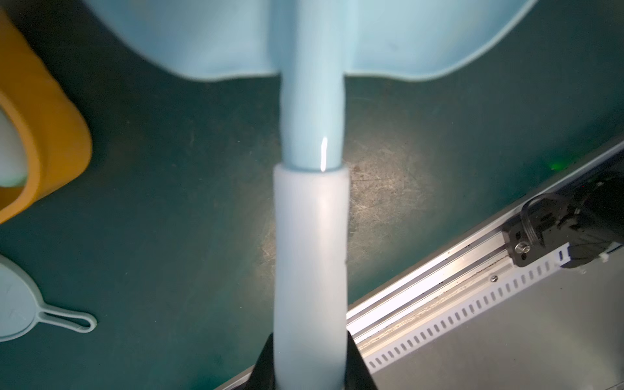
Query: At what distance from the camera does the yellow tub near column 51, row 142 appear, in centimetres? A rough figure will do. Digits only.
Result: 15
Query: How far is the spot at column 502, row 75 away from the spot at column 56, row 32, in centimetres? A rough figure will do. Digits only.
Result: 38
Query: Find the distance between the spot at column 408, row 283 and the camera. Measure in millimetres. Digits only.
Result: 293
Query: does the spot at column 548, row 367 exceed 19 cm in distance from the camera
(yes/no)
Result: Yes.
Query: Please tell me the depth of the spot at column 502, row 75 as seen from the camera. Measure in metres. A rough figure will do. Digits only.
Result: 0.21
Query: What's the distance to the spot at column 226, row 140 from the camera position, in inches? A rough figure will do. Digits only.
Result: 8
